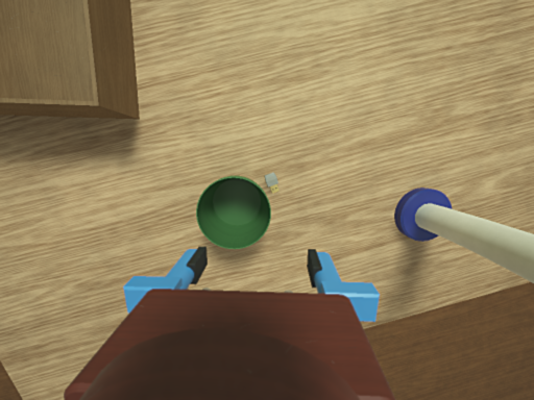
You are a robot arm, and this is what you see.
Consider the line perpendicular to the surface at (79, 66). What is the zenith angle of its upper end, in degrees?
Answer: 0 degrees
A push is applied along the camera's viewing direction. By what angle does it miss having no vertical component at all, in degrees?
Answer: 78 degrees
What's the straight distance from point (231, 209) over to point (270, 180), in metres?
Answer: 0.079 m
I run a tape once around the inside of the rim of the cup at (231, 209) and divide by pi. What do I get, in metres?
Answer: 0.093 m
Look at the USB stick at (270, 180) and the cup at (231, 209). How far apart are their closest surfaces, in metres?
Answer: 0.014 m
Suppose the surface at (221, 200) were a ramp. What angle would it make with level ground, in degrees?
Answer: 0 degrees
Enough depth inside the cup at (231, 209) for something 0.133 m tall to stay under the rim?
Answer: nope
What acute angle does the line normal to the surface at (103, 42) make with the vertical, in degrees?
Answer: 90 degrees
